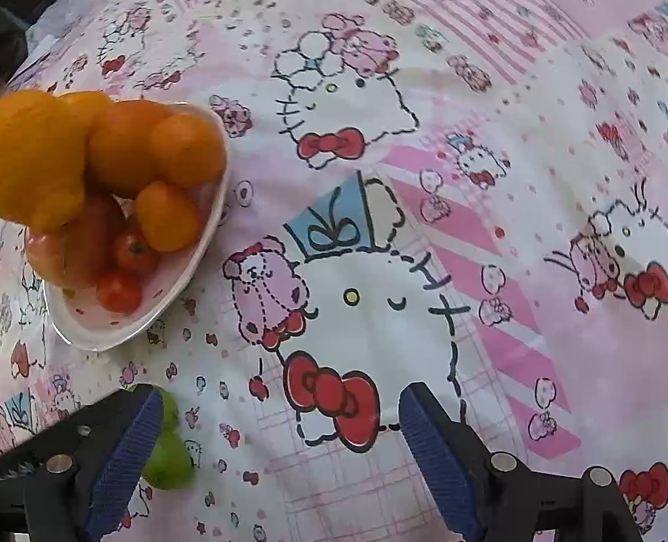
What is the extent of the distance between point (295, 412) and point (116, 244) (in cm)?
15.7

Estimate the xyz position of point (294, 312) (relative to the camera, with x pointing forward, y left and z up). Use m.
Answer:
(0.190, 0.020, -0.021)

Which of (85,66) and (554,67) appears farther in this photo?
(85,66)

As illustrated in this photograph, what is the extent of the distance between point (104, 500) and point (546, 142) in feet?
0.723

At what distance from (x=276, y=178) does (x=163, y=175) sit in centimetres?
6.8

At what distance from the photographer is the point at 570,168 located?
0.149m

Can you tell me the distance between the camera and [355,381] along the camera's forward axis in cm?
16.8

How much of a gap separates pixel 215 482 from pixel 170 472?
0.026 metres

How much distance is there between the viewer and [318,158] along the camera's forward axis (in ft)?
0.683

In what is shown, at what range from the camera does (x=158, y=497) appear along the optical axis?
177 mm

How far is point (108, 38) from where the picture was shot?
0.365 m

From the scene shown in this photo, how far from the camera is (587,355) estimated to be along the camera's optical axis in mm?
132

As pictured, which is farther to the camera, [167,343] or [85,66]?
[85,66]

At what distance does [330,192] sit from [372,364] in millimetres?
93

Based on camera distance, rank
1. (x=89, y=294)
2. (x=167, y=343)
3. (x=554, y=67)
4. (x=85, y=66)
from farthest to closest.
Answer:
(x=85, y=66) > (x=89, y=294) > (x=167, y=343) > (x=554, y=67)

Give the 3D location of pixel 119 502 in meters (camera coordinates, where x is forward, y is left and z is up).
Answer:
(0.065, 0.050, -0.056)

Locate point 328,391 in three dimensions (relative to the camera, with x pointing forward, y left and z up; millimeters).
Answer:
(172, 2, -58)

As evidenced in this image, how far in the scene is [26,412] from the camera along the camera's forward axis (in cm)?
23.3

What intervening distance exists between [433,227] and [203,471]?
17.9cm

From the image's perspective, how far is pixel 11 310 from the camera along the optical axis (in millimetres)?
284

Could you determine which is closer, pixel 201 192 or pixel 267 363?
pixel 267 363

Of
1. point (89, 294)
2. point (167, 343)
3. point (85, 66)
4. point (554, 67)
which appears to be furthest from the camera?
point (85, 66)

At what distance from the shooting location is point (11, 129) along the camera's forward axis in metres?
0.129
